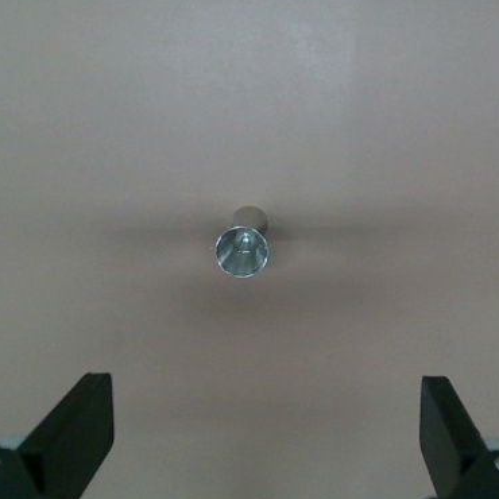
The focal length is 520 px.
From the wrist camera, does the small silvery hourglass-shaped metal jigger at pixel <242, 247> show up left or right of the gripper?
left
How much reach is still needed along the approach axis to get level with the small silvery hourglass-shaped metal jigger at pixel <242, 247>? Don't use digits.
thirty-two centimetres
